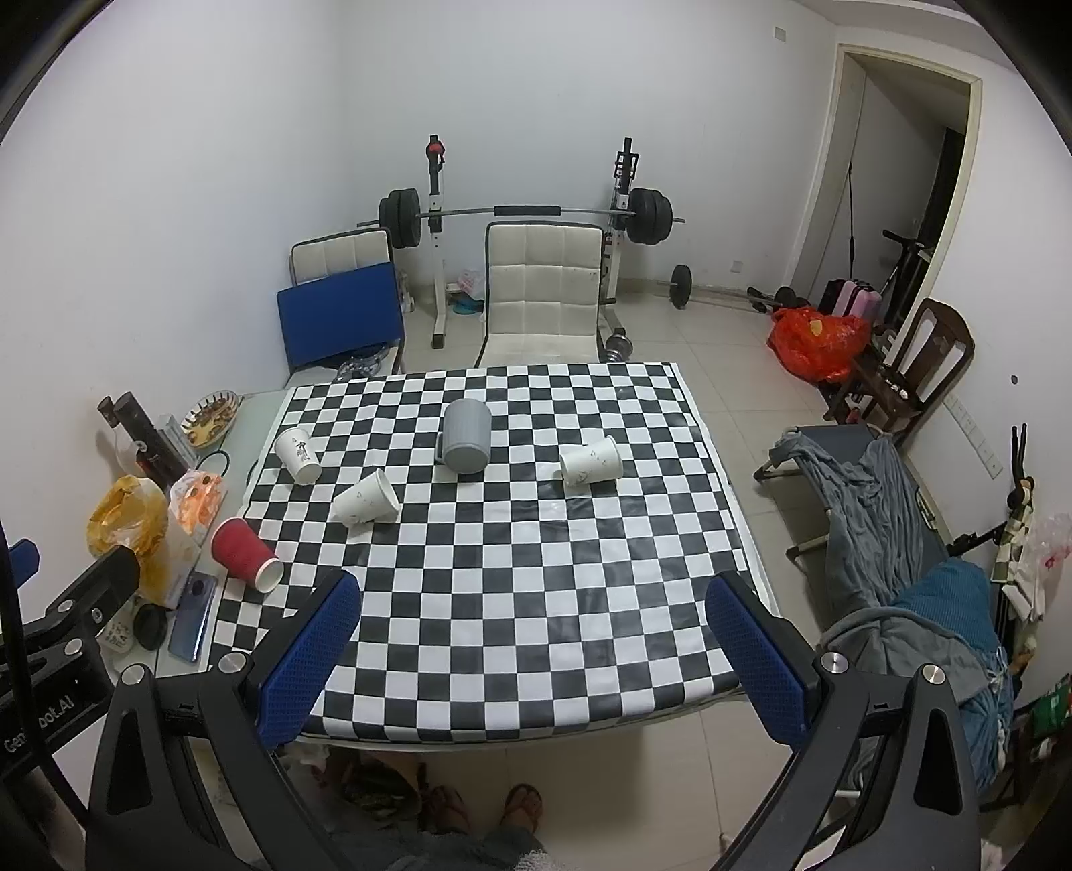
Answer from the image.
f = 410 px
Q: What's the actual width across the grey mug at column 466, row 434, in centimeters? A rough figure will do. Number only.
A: 8
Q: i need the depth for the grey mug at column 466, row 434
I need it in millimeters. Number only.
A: 663
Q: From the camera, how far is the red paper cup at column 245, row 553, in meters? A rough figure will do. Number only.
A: 0.51
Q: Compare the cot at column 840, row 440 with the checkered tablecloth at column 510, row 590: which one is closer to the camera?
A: checkered tablecloth
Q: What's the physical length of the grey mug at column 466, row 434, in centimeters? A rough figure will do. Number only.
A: 13
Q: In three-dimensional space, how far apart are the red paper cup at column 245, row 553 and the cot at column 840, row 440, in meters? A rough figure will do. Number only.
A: 2.04
